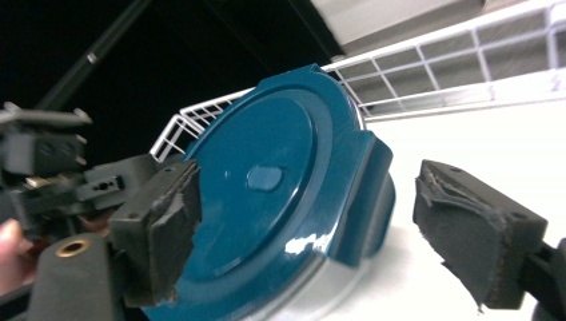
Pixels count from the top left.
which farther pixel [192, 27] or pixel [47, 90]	Pixel [192, 27].
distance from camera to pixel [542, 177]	28 centimeters.
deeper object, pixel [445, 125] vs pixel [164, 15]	Pixel [164, 15].
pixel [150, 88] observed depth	103 centimeters.
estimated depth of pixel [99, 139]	95 centimeters.
